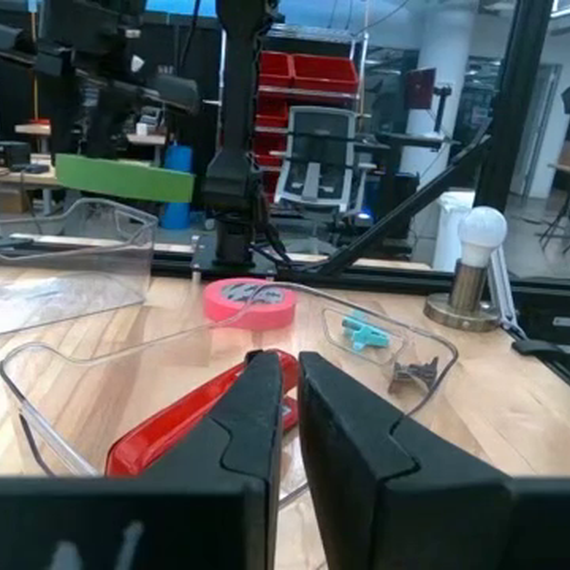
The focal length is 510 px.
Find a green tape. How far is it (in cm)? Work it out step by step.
Pixel: (119, 179)
Endpoints: (55, 169), (192, 189)
Size in the image = sqrt((192 - 55)^2 + (189 - 169)^2) = 138 px
Actual size ≈ 11.3 cm
Distance from the camera = focal length * actual size / size in the image = 510 * 11.3 / 138 = 41.8 cm
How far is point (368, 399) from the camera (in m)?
0.08
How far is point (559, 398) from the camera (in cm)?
50.8
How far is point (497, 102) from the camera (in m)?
0.69
